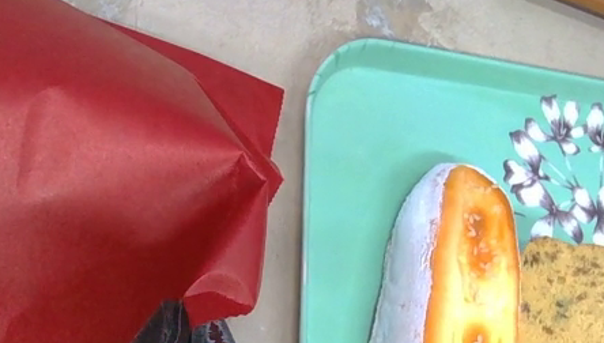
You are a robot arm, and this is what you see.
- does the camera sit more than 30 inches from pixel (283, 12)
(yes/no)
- No.
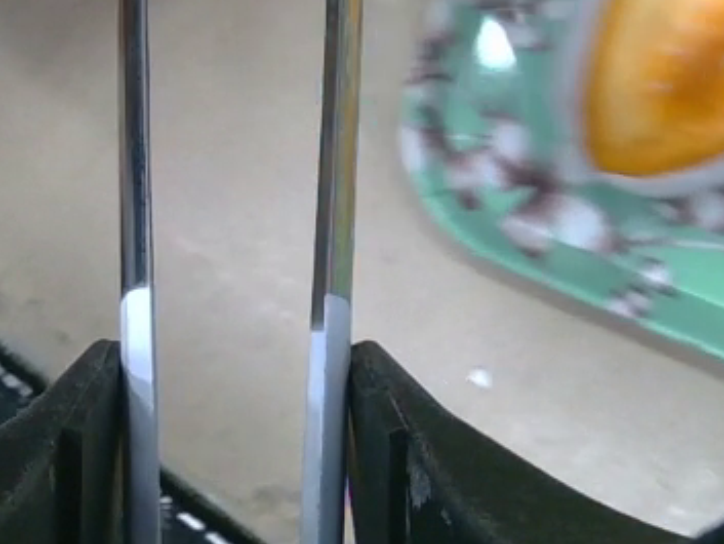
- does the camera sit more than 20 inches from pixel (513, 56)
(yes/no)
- No.
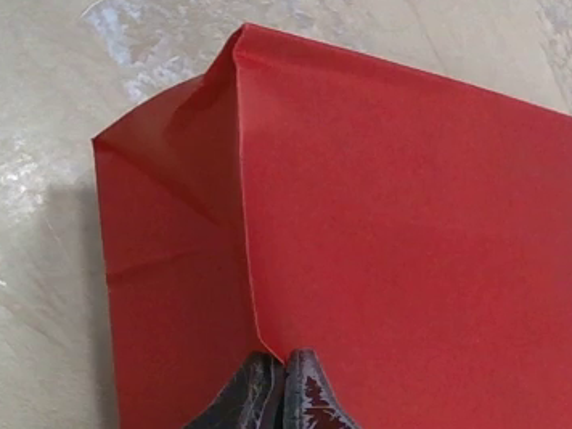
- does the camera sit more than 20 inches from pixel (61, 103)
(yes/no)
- No.
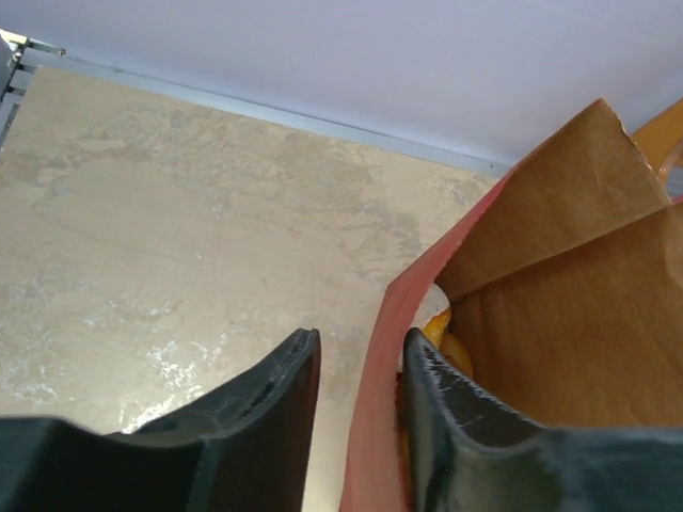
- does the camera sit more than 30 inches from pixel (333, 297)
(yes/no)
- No.
